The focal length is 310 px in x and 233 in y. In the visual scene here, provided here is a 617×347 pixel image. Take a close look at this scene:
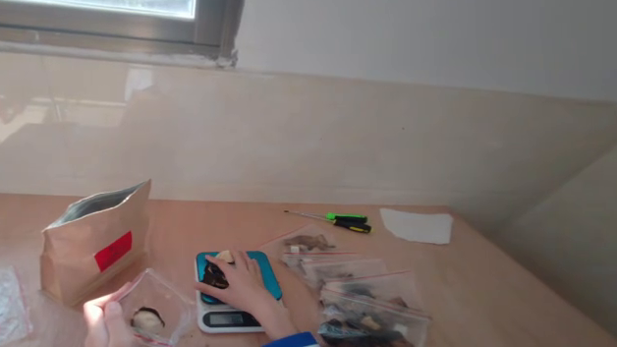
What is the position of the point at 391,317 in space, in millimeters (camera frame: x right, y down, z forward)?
(122, 288, 497)

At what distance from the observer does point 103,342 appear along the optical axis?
221 mm

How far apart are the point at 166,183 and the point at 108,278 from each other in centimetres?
33.2

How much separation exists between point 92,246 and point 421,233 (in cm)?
69.2

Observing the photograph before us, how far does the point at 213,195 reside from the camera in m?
0.71

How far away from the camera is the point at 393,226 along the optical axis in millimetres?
801

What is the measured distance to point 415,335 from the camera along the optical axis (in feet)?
1.56

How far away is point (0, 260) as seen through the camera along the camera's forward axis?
38.1 centimetres

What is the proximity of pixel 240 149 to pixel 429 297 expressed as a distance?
0.50 m

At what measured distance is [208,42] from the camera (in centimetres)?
53.2

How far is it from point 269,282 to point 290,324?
0.11 meters

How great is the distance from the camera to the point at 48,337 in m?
0.30

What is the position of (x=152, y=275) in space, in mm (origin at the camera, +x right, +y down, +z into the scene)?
(-180, 160, 324)

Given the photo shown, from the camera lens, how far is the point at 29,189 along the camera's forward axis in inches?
21.38

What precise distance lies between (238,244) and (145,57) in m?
0.46

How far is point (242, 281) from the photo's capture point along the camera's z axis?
432mm

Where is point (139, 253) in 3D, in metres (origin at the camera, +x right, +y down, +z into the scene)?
(-0.301, 0.192, 0.499)
